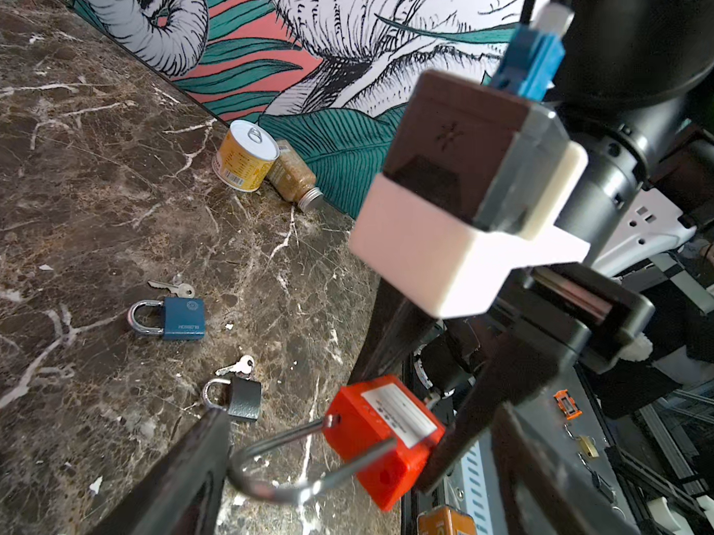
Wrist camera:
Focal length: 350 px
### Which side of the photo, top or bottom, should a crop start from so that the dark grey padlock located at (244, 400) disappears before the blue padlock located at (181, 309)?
bottom

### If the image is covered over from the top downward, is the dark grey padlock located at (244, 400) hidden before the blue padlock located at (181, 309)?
no

